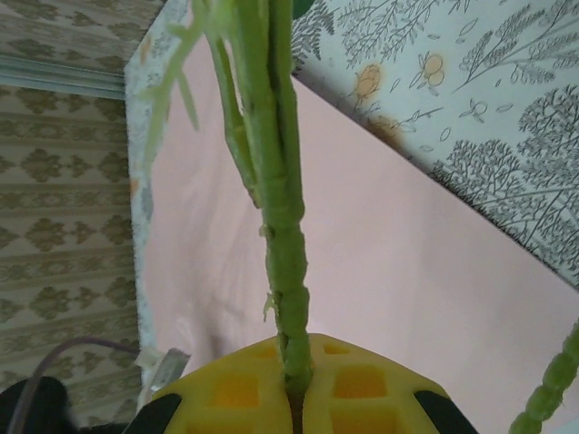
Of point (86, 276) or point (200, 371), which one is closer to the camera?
point (200, 371)

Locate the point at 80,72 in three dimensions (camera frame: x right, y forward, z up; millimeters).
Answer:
(-434, 731, 300)

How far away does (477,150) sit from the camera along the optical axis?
0.549 feet

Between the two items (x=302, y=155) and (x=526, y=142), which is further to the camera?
(x=302, y=155)

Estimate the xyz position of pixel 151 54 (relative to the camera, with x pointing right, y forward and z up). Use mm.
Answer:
(-228, 582, 269)

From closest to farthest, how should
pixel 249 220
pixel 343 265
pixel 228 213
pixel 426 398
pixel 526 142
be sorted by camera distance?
pixel 426 398 < pixel 526 142 < pixel 343 265 < pixel 249 220 < pixel 228 213

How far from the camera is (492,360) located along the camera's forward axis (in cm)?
16.7

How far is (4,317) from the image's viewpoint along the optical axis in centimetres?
68.3

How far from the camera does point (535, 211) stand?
0.15 metres

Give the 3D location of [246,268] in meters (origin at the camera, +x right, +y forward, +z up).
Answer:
(-0.043, 0.359, -0.052)

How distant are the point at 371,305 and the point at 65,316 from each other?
750 millimetres

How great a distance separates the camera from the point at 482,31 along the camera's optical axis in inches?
6.38

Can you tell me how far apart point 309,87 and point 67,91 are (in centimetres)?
70.0

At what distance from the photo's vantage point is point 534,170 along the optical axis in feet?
0.49

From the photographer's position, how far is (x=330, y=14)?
242 mm

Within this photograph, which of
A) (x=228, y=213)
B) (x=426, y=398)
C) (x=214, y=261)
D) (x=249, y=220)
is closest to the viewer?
(x=426, y=398)

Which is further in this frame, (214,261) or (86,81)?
(86,81)

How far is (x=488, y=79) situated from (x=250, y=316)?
0.29m

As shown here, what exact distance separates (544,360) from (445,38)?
15.7 centimetres

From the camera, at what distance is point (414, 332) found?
0.20m

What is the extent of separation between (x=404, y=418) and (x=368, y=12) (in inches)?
8.89

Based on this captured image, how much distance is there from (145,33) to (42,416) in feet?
1.88

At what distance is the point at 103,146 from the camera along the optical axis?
2.590 feet
